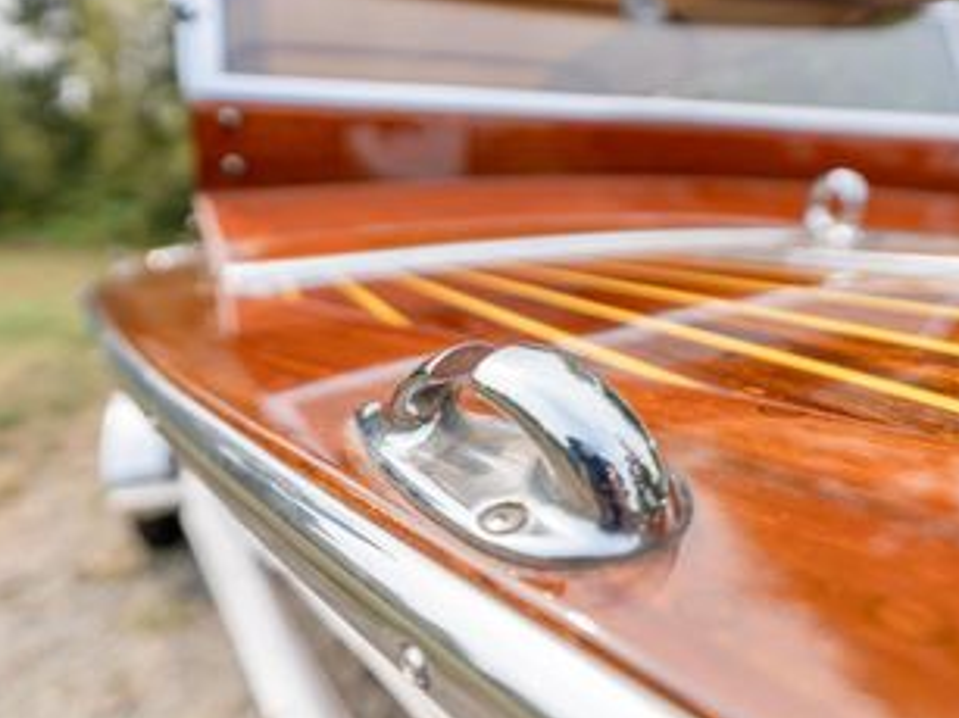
With the gripper opened to 1.1 inches, will the chrome deck hardware at pixel (526, 457) fit between the fingers? No.
Depth estimate for the chrome deck hardware at pixel (526, 457), please. Measure in inches. About 13.1 inches.
